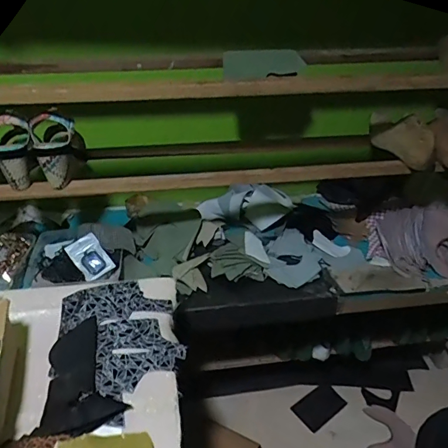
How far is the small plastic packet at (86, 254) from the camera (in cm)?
93.7
